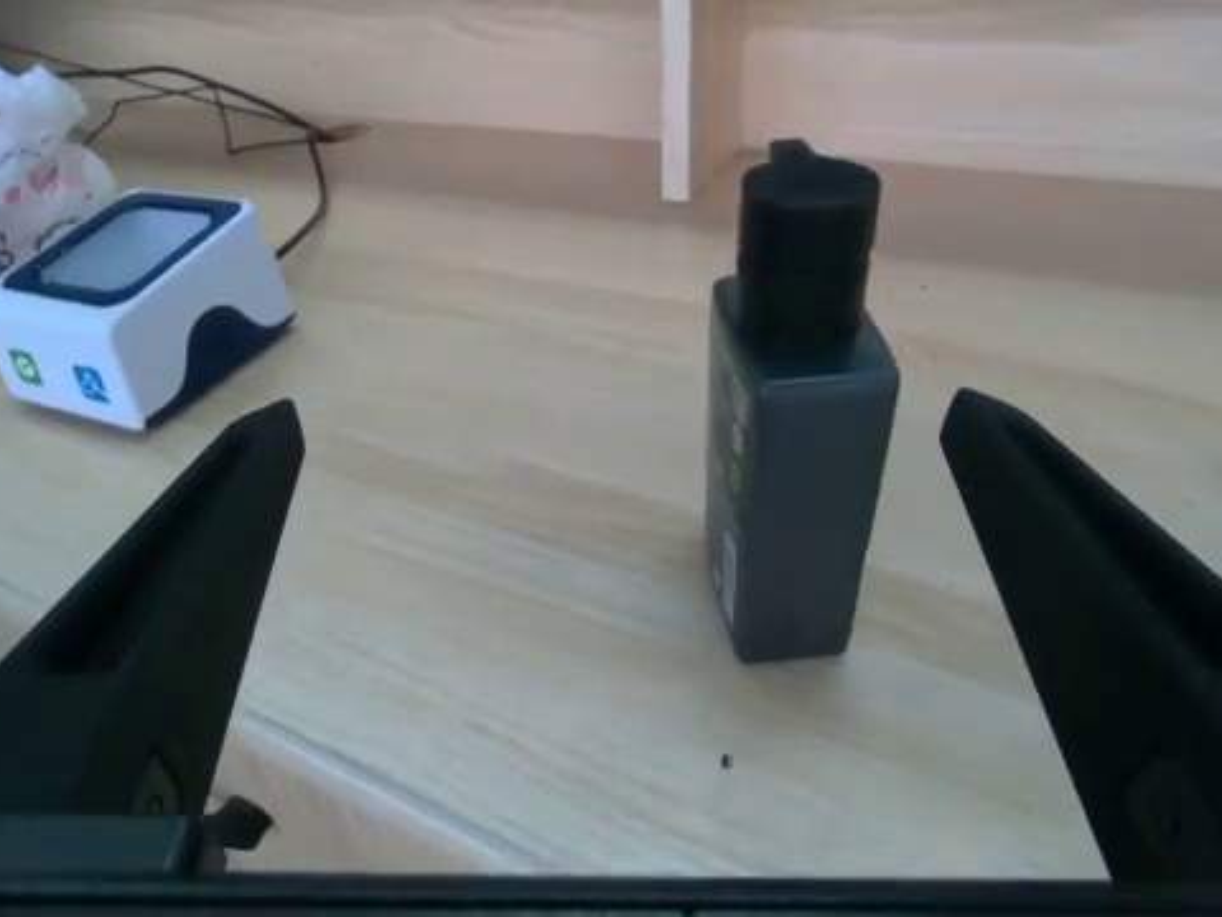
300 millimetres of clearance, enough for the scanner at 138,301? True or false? True.
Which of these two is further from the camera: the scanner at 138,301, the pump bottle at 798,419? The scanner.
